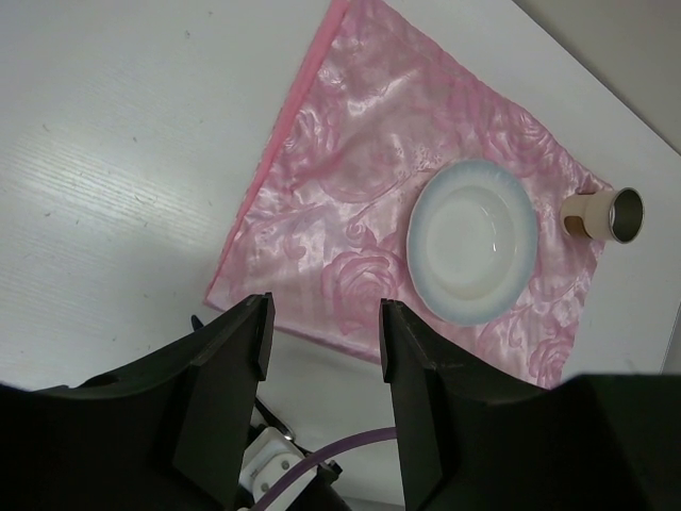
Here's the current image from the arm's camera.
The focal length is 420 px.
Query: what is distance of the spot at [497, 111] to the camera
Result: Approximately 55.2 cm.
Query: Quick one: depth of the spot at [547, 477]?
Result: 3.9 cm or so.
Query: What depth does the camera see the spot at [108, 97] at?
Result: The camera is 38.1 cm from the spot at [108, 97].
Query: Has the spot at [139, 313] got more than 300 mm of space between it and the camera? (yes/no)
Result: yes
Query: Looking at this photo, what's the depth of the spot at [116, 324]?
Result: Its depth is about 39.7 cm.
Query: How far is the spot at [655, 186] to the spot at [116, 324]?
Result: That's roughly 86.5 cm.
